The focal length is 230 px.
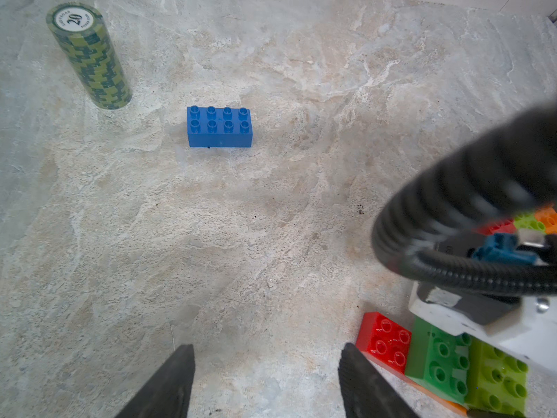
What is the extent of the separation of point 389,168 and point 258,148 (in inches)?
5.95

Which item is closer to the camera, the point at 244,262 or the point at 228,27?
the point at 244,262

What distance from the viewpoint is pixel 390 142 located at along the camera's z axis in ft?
0.959

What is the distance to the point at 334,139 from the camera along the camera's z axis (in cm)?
27.6

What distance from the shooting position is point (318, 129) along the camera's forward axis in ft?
0.908

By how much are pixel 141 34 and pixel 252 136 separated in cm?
19.2

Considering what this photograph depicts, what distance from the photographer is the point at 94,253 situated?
176mm

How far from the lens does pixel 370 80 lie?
0.333 m

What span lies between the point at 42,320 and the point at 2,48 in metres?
0.268

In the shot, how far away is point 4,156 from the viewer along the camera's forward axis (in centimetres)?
19.0

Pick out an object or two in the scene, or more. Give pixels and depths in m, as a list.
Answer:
- red brick (385, 341): 0.179 m

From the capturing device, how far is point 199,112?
22.4cm

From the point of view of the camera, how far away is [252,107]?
0.885 feet

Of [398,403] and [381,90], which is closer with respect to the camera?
[398,403]

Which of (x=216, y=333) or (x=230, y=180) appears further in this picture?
(x=230, y=180)

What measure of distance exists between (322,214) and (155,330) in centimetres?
16.9

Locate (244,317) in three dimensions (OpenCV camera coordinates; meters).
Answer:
(-0.027, 0.080, 0.180)

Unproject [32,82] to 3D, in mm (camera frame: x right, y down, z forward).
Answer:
(-244, -118, 224)
